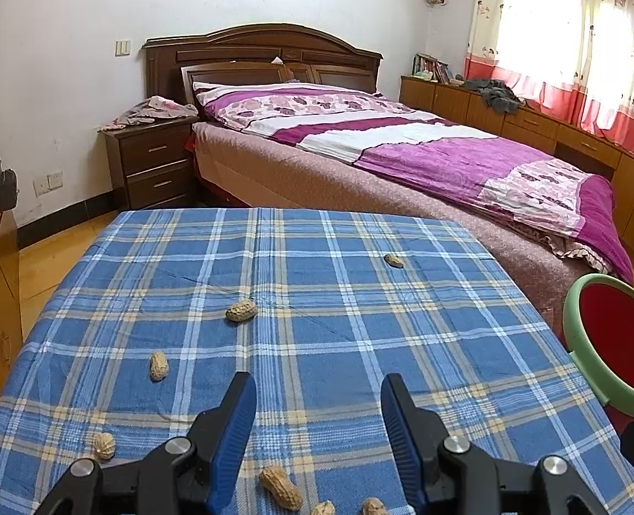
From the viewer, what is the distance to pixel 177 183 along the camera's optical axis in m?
1.672

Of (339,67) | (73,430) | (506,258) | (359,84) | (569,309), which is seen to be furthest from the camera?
(359,84)

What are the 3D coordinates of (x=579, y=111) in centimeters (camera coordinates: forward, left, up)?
(221.0, -236.9, 142.3)

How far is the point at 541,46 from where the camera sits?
89.53 inches

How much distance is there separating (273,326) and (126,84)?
189.9cm

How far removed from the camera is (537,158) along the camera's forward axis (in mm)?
1563

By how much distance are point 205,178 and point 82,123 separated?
811 mm

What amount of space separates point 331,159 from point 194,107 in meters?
1.018

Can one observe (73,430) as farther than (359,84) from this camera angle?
No

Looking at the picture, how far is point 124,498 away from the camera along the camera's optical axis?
5.6 centimetres

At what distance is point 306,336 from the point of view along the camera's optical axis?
293 millimetres

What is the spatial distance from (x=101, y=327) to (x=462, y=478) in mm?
321

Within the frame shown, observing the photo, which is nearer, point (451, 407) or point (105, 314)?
point (451, 407)

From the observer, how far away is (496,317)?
335mm

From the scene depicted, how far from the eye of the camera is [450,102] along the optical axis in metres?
2.926

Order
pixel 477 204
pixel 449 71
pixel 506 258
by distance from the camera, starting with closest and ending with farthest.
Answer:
1. pixel 506 258
2. pixel 477 204
3. pixel 449 71

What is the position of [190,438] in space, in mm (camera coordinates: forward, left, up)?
(76, 34, -47)

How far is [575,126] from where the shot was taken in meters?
2.175

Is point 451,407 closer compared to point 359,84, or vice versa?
point 451,407

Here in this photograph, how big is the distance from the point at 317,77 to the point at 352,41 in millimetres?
636

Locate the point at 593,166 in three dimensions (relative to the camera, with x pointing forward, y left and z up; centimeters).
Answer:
(212.1, -234.9, 86.3)

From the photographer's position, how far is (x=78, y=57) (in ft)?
4.019

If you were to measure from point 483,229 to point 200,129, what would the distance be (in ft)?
4.678
